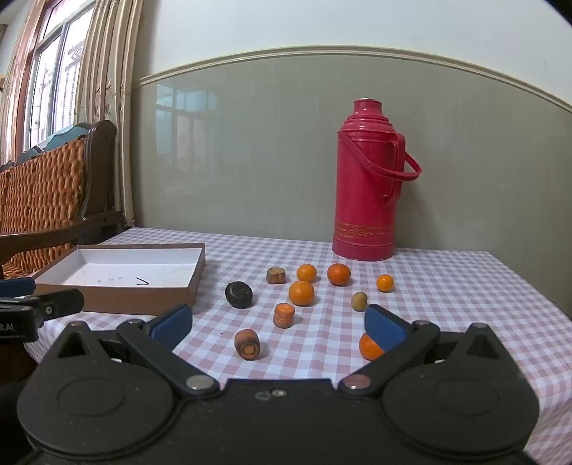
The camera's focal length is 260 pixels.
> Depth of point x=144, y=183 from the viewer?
It's about 85.0 centimetres away.
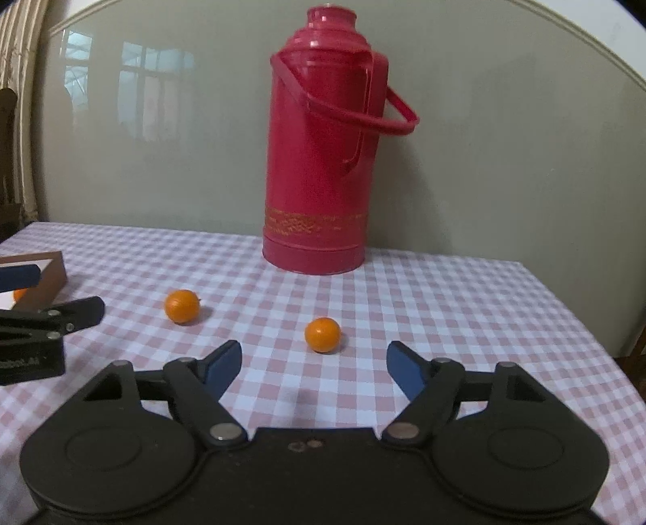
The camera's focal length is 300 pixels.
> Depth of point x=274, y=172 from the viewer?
It's about 37.1 centimetres away.
